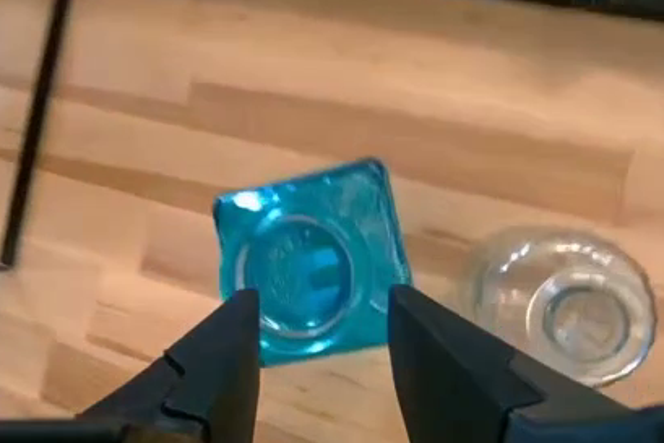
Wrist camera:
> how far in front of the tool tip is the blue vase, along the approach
About 6.3 cm along the axis.
